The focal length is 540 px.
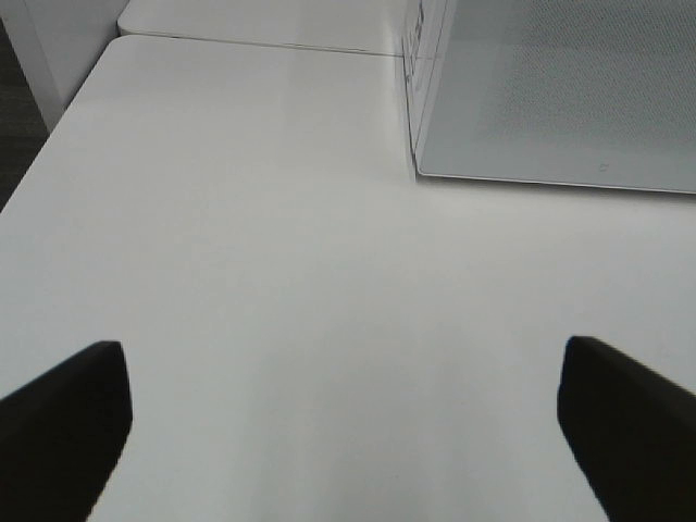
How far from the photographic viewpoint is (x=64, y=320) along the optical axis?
0.396 m

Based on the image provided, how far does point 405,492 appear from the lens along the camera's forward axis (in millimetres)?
332

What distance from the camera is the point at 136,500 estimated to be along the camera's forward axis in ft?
1.040

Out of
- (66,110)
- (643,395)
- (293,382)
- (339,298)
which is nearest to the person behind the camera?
(643,395)

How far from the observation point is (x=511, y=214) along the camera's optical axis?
512mm

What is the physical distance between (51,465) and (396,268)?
0.378 meters

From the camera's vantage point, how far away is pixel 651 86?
0.447 meters

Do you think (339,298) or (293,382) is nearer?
(293,382)

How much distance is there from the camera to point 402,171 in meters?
0.544

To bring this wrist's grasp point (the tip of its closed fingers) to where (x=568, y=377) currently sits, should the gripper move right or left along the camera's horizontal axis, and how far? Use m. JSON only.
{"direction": "right", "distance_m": 0.049}

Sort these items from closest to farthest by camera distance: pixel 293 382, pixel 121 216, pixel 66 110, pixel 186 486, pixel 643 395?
pixel 643 395
pixel 186 486
pixel 293 382
pixel 121 216
pixel 66 110

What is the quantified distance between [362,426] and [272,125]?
1.125 feet

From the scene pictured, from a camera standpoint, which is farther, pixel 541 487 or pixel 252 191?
pixel 252 191

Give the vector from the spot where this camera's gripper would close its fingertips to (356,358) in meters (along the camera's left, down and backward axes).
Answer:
(-0.008, 0.057, -0.273)

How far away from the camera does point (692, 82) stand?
1.458 feet

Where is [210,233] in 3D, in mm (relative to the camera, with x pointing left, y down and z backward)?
(118, -4, -467)

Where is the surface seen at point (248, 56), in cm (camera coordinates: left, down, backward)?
(12.1, -22.6, -67.1)

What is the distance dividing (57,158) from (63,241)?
0.114 metres

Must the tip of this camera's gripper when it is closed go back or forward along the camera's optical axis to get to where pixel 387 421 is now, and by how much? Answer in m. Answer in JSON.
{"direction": "forward", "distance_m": 0.242}

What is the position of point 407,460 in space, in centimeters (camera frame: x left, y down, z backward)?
(-3.9, 14.3, -34.6)

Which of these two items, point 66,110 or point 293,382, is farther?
point 66,110

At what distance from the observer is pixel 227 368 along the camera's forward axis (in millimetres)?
380

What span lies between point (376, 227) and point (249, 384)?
0.607 feet

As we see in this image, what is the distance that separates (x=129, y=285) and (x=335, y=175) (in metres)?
0.217

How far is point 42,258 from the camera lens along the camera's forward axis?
43.4 cm

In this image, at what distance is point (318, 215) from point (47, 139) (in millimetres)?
330

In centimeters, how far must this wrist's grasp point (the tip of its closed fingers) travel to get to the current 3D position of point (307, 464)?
24.6
